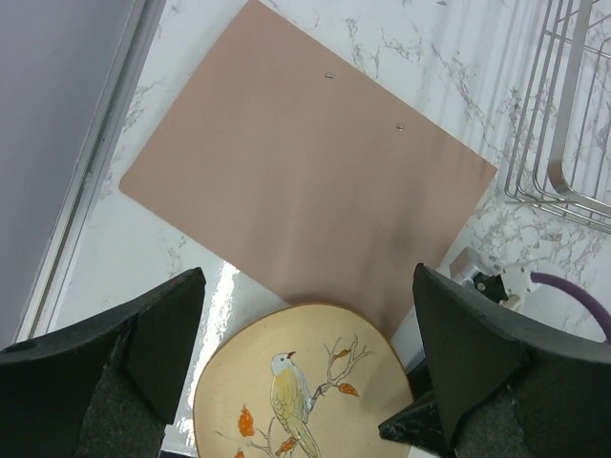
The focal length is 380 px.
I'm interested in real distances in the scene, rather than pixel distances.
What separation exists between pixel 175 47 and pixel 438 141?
0.953 feet

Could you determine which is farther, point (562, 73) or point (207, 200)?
point (562, 73)

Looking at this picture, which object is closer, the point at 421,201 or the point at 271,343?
the point at 271,343

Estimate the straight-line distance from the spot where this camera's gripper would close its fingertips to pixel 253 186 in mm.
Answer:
236

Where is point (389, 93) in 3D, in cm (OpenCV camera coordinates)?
(8.1, -14.0, 38.3)

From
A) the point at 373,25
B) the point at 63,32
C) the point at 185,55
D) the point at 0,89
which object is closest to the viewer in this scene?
the point at 0,89

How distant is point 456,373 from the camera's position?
10.4cm

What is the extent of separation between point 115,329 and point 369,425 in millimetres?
336

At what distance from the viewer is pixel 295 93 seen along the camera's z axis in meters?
0.374

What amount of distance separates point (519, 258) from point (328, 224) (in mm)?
216

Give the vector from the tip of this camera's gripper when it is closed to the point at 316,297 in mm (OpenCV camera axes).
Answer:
(7, 48, 223)

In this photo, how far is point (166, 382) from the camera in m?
0.111

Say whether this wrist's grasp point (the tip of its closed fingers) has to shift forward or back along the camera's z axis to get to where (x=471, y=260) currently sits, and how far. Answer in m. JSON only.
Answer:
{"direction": "forward", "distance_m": 0.146}

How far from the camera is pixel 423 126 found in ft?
1.258

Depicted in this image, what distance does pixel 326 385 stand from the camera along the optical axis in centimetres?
35.9

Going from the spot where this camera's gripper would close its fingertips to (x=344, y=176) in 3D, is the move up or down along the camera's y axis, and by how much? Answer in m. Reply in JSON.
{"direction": "up", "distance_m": 0.072}

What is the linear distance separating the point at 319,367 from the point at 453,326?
27.7cm

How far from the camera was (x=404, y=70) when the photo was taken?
16.28 inches

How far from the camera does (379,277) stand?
37.6 cm

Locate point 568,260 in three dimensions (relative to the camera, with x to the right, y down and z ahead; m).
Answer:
(0.287, 0.033, 0.413)

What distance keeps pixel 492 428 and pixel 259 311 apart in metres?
0.301

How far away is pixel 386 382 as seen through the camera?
36.2 cm

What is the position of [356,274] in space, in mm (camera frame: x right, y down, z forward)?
(46, 44, 375)

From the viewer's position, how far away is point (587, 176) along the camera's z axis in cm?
42.7

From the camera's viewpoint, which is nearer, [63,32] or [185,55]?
[63,32]

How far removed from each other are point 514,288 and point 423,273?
183 mm

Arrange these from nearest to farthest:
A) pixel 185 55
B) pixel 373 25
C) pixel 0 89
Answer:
1. pixel 0 89
2. pixel 185 55
3. pixel 373 25
